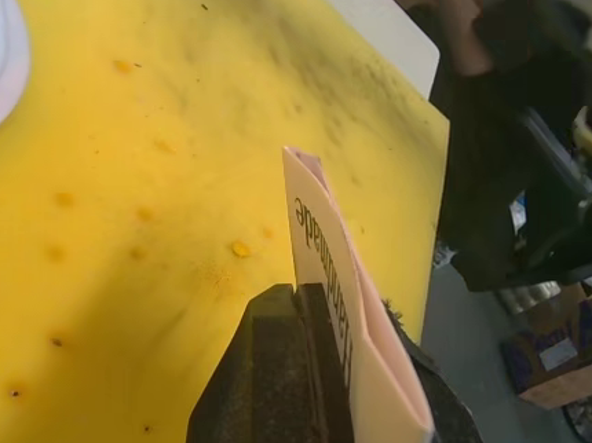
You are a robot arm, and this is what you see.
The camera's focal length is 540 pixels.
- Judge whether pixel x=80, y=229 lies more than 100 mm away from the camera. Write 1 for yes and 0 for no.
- 1
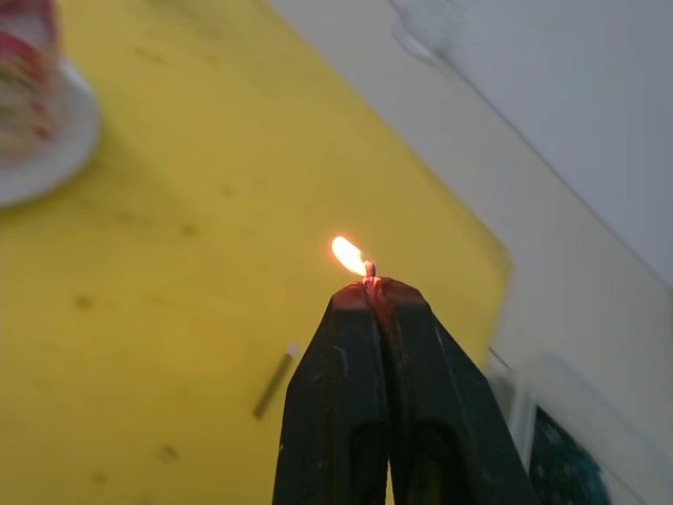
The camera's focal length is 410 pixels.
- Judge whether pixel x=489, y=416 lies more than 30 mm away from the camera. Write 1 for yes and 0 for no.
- 1
